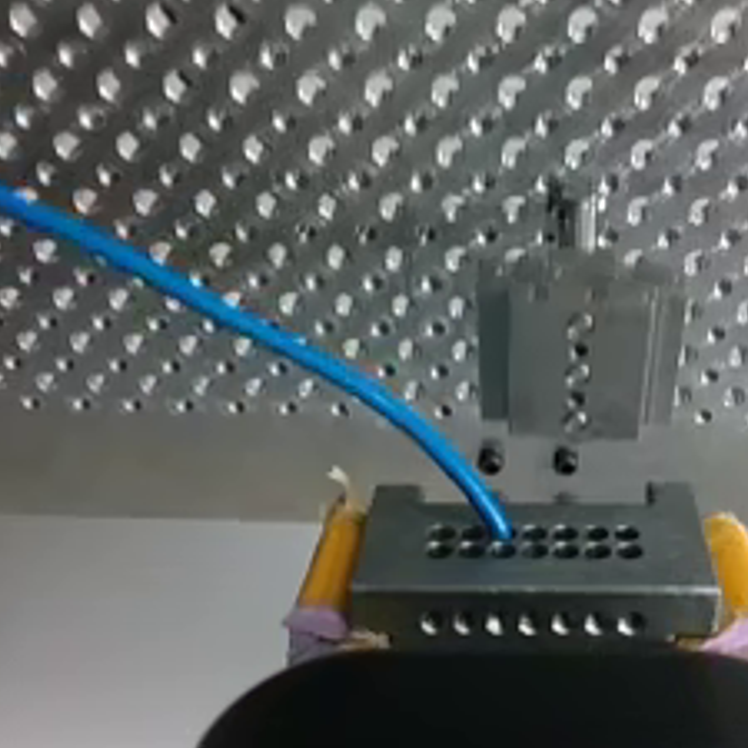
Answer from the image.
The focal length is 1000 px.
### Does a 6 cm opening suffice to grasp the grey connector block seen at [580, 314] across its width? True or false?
true

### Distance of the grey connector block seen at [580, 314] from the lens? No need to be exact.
0.21 m

